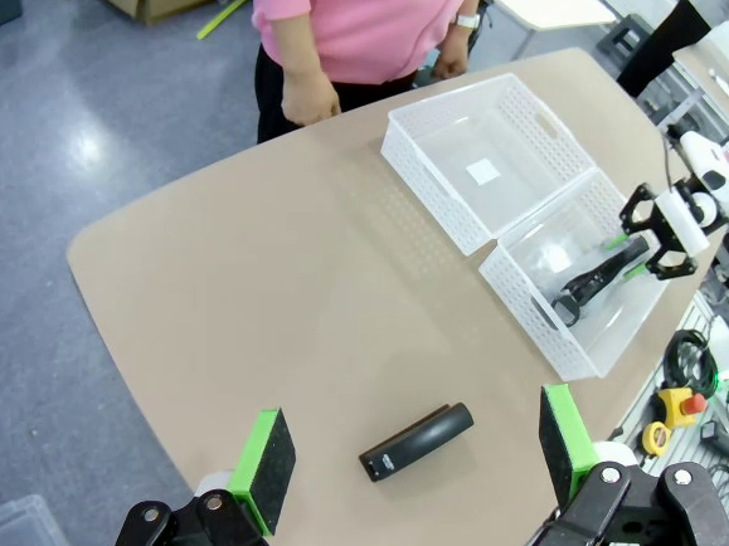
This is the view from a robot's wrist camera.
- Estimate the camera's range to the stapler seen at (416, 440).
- The depth is 17.1in.
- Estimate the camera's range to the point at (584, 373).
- The depth is 20.0in.
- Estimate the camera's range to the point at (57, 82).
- The depth is 62.0in.
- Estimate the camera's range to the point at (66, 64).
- The depth is 64.0in.
